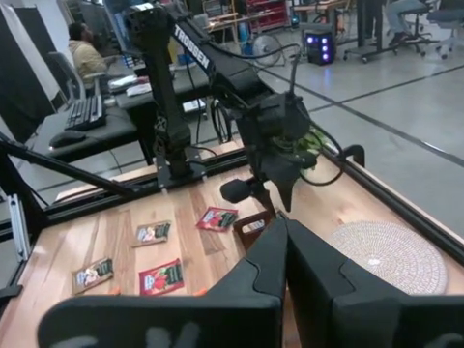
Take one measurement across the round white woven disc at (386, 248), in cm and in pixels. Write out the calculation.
Actual size ~ 17.8 cm
Endpoints: (344, 224), (445, 282)
Size in the image = sqrt((445 - 344)**2 + (282 - 224)**2) = 116 px
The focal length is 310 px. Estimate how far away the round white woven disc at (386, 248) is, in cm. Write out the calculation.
Distance from the camera = focal length * actual size / size in the image = 310 * 17.8 / 116 = 47.6 cm
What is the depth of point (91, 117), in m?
1.188
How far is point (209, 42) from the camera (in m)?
0.541
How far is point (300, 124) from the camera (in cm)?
50.0
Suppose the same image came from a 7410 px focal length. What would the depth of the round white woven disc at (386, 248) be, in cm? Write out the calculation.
Distance from the camera = focal length * actual size / size in the image = 7410 * 17.8 / 116 = 1137.1 cm
